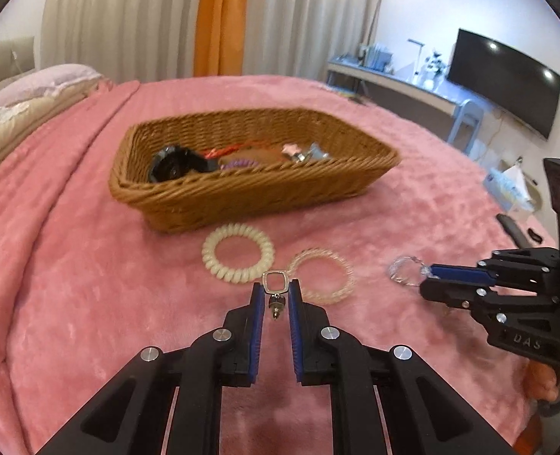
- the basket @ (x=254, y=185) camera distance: 15.8 centimetres
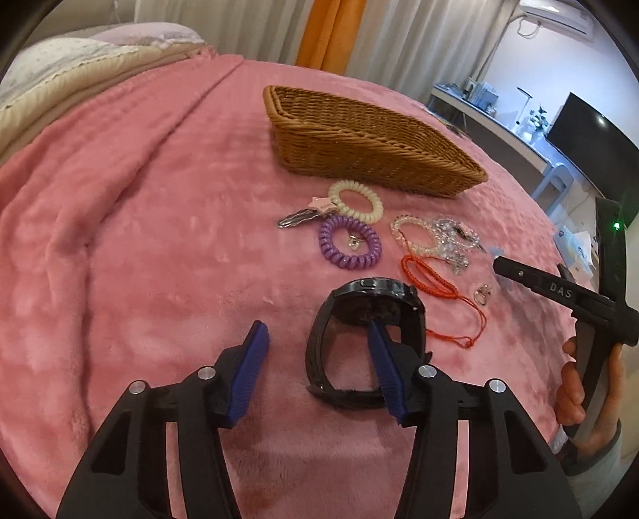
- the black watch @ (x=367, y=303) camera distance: 11.8 centimetres
